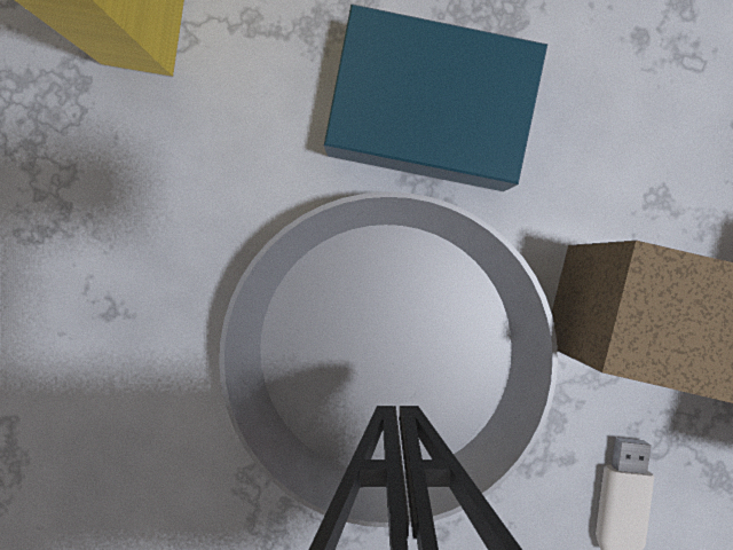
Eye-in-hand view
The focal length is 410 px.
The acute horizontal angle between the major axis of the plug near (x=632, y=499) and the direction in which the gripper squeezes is 84°.
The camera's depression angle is 88°.
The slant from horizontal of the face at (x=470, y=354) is 0°.
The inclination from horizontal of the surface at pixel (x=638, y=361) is 0°.
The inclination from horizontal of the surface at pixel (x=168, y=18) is 90°.
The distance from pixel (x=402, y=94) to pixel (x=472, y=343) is 3.8 inches.
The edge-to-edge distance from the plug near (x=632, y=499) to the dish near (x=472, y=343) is 1.7 inches.
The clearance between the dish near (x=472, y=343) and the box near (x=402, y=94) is 0.5 inches.
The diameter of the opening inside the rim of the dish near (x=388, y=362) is 4.6 inches.
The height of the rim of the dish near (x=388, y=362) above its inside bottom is 0.7 inches.
